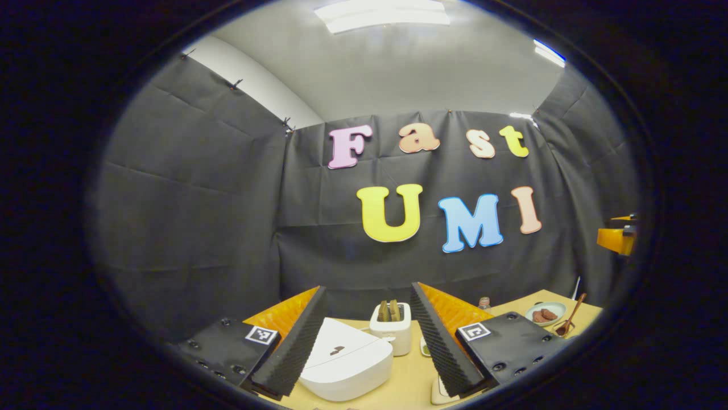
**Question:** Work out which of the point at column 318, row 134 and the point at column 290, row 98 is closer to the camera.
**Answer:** The point at column 318, row 134 is nearer.

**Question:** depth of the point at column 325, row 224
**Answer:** Depth: 1.00 m.

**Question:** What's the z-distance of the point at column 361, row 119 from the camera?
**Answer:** 1.19 m, roughly.

